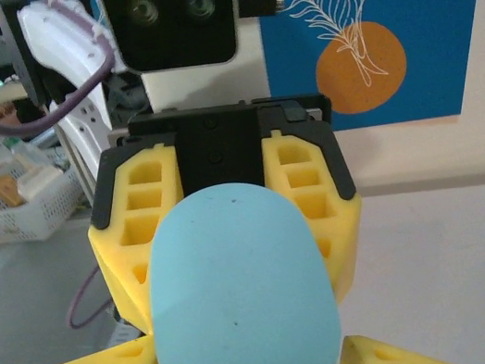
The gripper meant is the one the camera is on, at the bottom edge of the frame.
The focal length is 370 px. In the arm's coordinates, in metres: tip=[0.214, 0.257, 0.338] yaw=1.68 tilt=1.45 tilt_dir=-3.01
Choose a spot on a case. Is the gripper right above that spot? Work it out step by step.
Case: at (243, 306)
Spot straight below the gripper: (260, 352)
Offset right in the image ≈ 0.001 m
Offset up in the image ≈ -0.008 m (measured parallel to the ground, though from here the point appears above the landing spot)
Image right, in the arm's axes = (cos(yaw), sin(yaw)) = (cos(1.68), sin(1.68)) = (-0.109, 0.994)
Image up, in the arm's axes = (-sin(yaw), cos(yaw)) = (-0.994, -0.109)
Move = offset right × image right + offset up × image up = 0.001 × (-0.109, 0.994) + (-0.008) × (-0.994, -0.109) = (0.008, 0.002) m
Goal = tip + move = (0.214, 0.257) + (0.008, 0.002) = (0.222, 0.259) m
Length of the move = √(0.008² + 0.002²) = 0.008 m
Lined up (within 0.02 m)? 0.008 < 0.02, so yes
